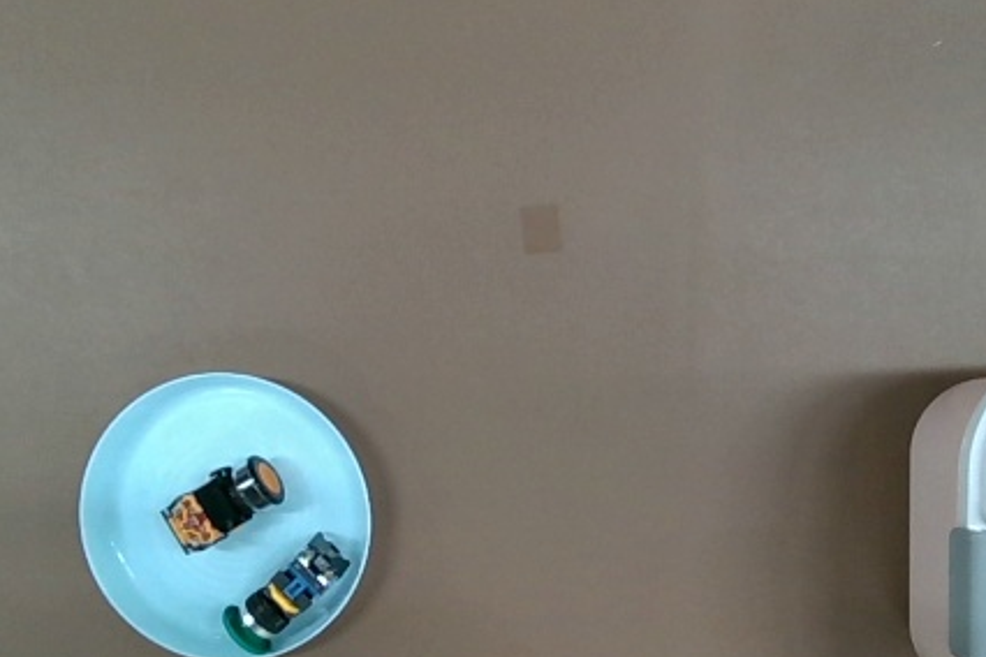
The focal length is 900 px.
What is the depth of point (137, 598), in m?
0.586
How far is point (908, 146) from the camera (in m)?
0.548
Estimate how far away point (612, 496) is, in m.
0.576
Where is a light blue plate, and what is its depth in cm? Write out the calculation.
Position in the image: (195, 424)
Endpoints: (120, 413), (330, 622)
Apparent span = √((330 − 120)² + (622 − 413)²) = 296 px
Real span ≈ 18.8 cm
Depth = focal length × real span ÷ apparent span = 900 × 18.8 ÷ 296 = 57.2 cm
